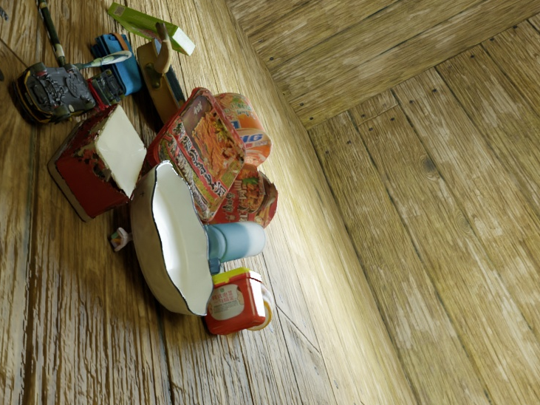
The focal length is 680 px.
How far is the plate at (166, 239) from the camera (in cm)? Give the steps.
Edge pixels: (149, 170), (201, 316)
Physical size across the line of sight: about 20.4 cm
Apparent size = sqrt((201 - 149)^2 + (316 - 170)^2) = 155 px
Depth = focal length * physical size / apparent size = 680 * 20.4 / 155 = 89.5 cm
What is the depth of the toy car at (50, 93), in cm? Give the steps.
Edge pixels: (22, 108), (85, 78)
Physical size across the line of sight: about 8.5 cm
Apparent size = sqrt((85 - 22)^2 + (108 - 78)^2) = 70 px
Depth = focal length * physical size / apparent size = 680 * 8.5 / 70 = 82.6 cm
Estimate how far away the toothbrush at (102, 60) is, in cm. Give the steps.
Edge pixels: (75, 68), (132, 53)
Physical size across the line of sight: about 8.8 cm
Apparent size = sqrt((132 - 75)^2 + (68 - 53)^2) = 59 px
Depth = focal length * physical size / apparent size = 680 * 8.8 / 59 = 101.4 cm
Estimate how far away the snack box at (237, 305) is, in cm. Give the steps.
Edge pixels: (236, 268), (236, 332)
Physical size across the line of sight: about 9.3 cm
Apparent size = 332 - 268 = 64 px
Depth = focal length * physical size / apparent size = 680 * 9.3 / 64 = 98.8 cm
